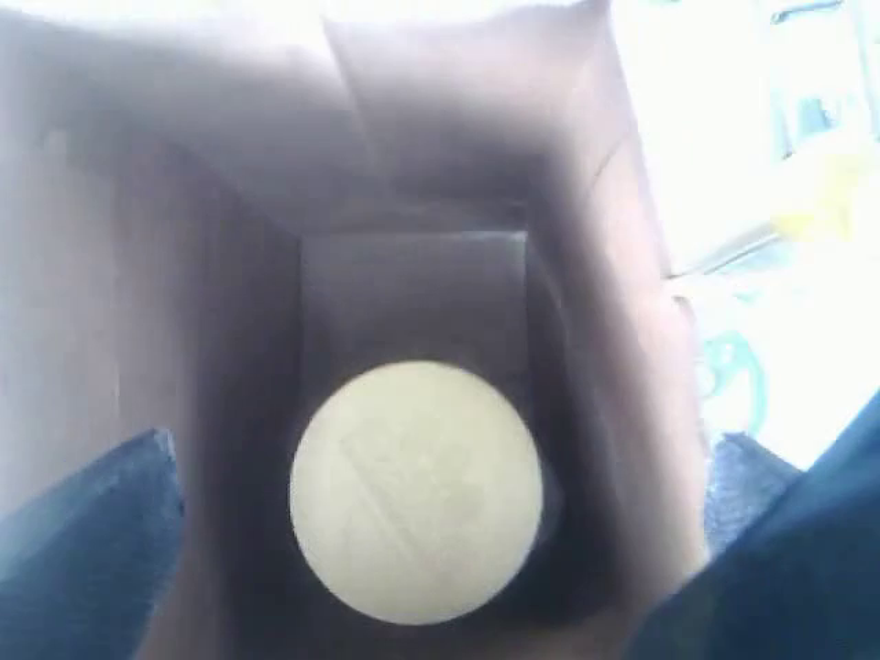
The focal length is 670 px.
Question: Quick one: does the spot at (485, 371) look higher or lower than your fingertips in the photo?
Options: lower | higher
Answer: higher

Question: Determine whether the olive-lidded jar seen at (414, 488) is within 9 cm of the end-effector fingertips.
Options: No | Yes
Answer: No

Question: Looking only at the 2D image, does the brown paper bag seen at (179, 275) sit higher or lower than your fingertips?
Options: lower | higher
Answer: higher

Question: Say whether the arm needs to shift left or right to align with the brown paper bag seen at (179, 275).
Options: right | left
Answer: left

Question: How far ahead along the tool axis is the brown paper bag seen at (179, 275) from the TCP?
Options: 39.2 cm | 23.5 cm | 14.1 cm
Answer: 14.1 cm

